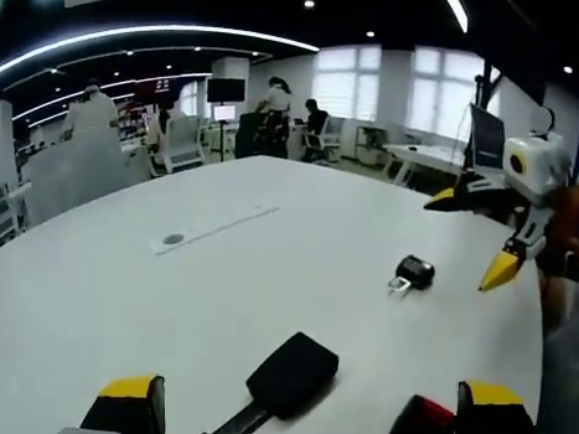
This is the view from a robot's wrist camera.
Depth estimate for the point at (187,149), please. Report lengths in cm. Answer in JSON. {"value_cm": 273.2}
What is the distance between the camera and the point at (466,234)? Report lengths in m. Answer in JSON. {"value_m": 0.496}
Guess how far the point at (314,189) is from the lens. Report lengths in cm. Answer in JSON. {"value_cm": 73.4}
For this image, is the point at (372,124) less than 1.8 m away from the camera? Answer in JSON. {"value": false}
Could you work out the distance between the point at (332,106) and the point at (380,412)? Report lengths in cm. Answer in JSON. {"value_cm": 518.0}
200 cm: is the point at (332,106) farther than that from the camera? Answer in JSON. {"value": true}
